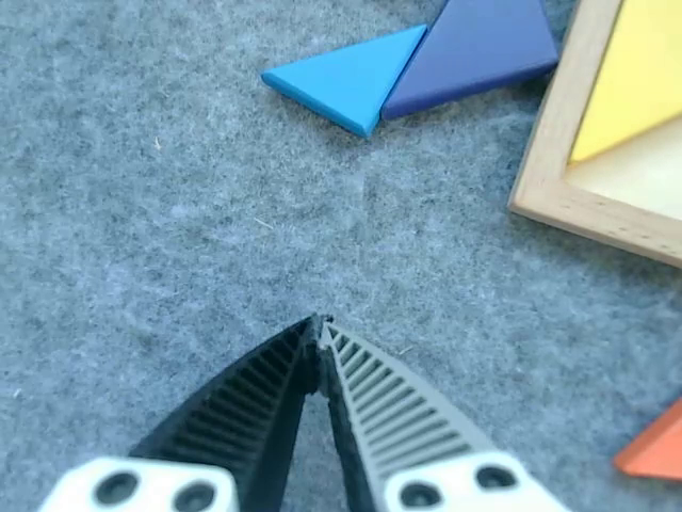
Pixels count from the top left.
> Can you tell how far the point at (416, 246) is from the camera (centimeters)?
About 13.1 centimeters from the camera.
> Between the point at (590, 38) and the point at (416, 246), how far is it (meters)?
approx 0.066 meters
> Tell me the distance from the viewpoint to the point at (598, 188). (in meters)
Close to 0.121 meters.
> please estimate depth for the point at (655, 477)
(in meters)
Close to 0.120 meters.
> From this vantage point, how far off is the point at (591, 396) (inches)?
Estimated at 4.8 inches.
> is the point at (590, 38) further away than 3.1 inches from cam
yes
